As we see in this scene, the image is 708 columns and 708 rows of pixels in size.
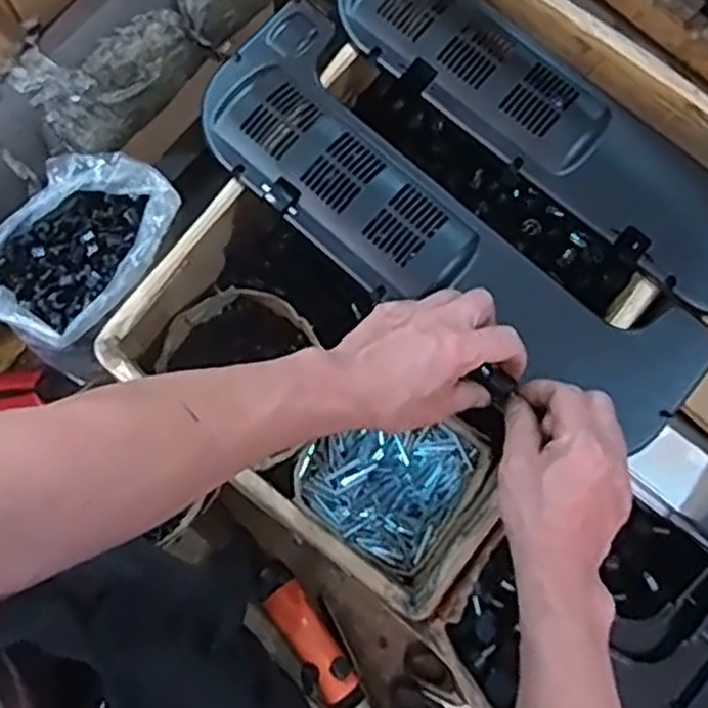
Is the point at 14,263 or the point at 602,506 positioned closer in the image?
the point at 602,506

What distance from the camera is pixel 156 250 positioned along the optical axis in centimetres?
67.2

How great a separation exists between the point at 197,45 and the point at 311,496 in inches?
17.45

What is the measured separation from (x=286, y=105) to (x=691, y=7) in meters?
1.287

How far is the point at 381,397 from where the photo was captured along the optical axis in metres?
0.552

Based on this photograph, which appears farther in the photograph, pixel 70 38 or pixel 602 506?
pixel 70 38

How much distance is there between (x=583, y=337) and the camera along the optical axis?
26.50 inches

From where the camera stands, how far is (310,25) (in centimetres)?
68.4

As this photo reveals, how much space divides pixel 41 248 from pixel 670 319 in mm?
556

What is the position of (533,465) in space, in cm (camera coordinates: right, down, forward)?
(12.6, 7.6, 57.2)

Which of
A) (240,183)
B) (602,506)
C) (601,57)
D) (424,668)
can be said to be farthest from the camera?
(424,668)

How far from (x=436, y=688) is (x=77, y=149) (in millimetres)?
627

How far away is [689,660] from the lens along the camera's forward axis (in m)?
0.692

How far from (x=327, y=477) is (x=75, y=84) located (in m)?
0.431

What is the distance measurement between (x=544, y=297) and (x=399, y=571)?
0.907ft

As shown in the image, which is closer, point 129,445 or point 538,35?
point 129,445

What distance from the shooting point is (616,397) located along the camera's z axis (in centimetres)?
66.0

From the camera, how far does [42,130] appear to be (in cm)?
66.3

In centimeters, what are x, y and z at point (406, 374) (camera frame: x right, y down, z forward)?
(3.6, 1.3, 55.8)

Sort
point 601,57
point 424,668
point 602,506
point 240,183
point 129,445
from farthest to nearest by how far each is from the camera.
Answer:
point 424,668, point 601,57, point 240,183, point 602,506, point 129,445

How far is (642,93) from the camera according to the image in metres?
0.733

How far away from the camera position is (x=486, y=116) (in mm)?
677

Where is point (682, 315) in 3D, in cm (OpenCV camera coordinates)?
(27.4, -3.4, 67.1)
